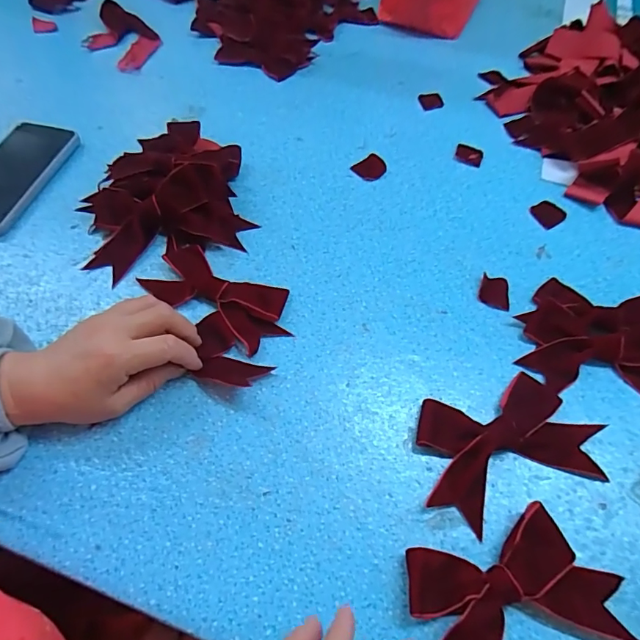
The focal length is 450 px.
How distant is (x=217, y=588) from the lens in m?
0.283

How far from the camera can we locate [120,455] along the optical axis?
328mm

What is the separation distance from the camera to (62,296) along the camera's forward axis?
403 millimetres

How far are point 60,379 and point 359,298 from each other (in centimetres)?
25.4

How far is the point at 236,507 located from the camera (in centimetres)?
31.2

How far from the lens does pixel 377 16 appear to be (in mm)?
715

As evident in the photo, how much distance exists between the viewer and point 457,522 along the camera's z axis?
314mm

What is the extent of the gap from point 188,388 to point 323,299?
0.146 m

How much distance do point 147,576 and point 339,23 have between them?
77.3 centimetres

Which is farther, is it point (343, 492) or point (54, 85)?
point (54, 85)

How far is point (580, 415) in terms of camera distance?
1.196 feet

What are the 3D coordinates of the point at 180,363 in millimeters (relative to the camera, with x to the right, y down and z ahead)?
(-107, 34, 339)

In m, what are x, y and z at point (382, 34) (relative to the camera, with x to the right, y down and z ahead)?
(0.097, -0.448, 0.715)

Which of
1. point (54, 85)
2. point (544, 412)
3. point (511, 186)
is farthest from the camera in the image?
point (54, 85)

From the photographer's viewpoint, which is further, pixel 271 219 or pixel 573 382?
pixel 271 219

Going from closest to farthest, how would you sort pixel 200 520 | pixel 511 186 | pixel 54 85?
pixel 200 520, pixel 511 186, pixel 54 85

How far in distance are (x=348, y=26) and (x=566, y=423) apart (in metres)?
0.664

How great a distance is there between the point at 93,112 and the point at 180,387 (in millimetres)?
411

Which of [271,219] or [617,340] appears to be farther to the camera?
[271,219]

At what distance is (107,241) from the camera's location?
44.5 cm

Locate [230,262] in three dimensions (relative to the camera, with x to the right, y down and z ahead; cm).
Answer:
(-8.8, -5.6, 44.0)

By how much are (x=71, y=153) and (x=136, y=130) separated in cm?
8.5

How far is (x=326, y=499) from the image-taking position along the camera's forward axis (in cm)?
31.8
